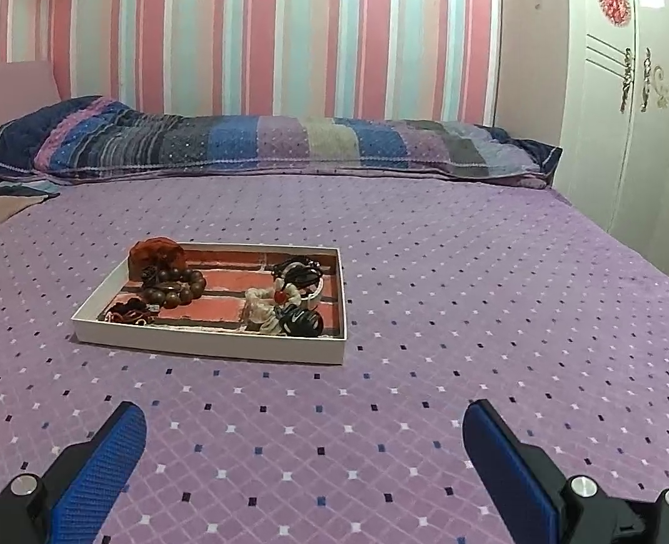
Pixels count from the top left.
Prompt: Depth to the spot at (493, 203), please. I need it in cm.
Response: About 108.8 centimetres.

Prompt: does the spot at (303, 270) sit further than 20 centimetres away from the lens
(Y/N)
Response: Y

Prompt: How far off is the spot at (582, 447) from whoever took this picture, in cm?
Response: Estimated at 31.1 centimetres.

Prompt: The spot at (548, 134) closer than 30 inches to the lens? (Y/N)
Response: N

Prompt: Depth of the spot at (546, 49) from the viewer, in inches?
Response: 50.2 inches from the camera.

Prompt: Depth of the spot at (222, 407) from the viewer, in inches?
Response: 13.7 inches from the camera.

